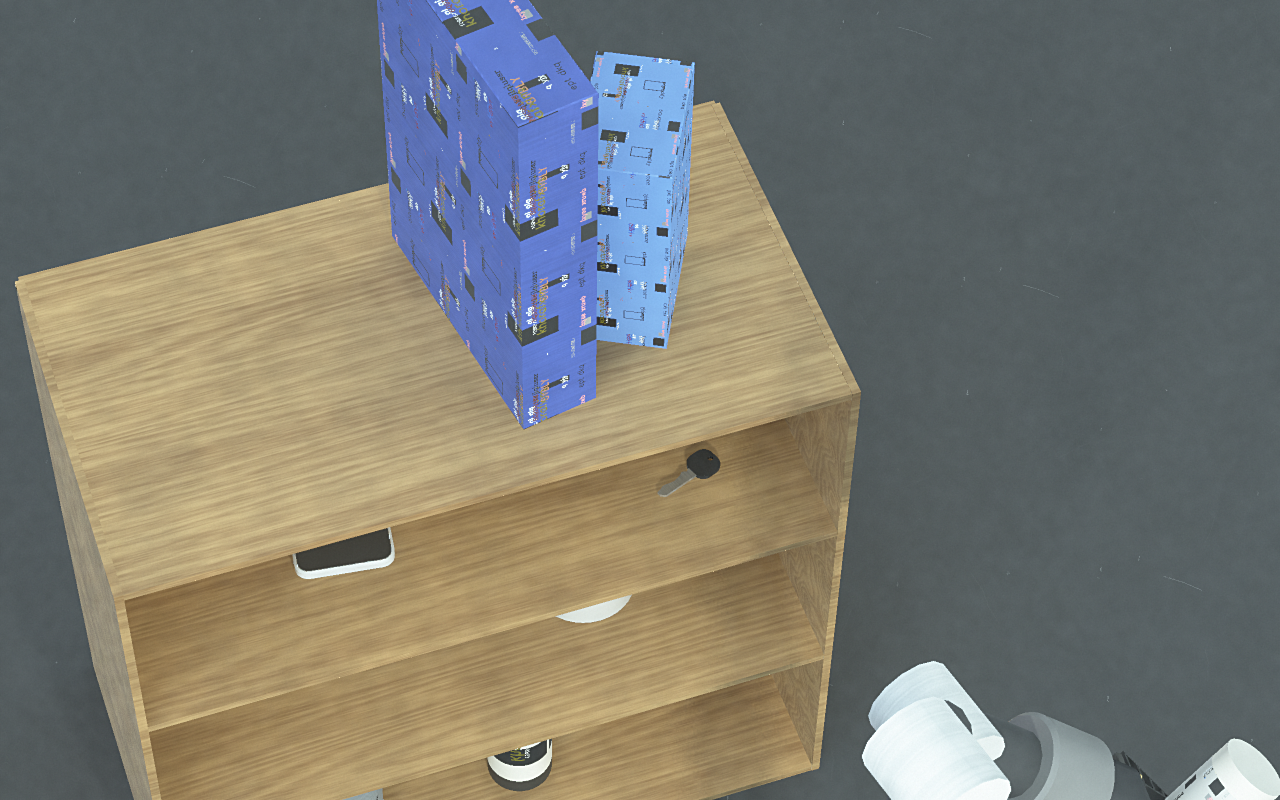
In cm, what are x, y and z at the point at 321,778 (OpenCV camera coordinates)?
(-22.6, 26.9, 244.5)

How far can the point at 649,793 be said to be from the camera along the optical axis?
8.608 ft

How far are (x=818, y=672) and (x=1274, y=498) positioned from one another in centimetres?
48.2

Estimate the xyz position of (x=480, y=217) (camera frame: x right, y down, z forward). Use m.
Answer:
(-0.099, -0.113, 2.139)

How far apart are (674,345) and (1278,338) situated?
31.86 inches

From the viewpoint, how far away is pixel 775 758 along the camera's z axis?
264.4cm

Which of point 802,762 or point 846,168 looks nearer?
point 802,762

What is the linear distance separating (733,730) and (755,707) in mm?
27

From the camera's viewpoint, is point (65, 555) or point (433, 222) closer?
point (433, 222)

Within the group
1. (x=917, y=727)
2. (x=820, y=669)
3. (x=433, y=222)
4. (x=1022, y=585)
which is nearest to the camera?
(x=917, y=727)

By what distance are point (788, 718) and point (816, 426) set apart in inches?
14.75

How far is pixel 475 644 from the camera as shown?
99.01 inches

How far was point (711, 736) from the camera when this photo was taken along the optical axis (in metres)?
2.65

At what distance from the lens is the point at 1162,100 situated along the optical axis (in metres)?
3.07

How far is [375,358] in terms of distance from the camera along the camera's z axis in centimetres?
227.4

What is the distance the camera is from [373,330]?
228.8 cm

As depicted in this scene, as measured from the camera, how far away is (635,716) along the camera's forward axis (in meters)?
2.67
